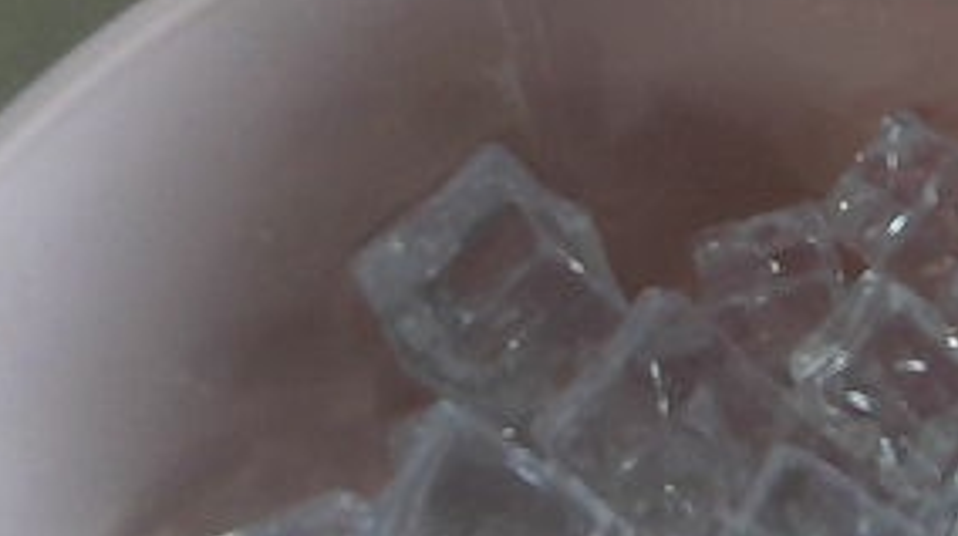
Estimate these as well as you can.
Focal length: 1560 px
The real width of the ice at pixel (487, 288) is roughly three centimetres.
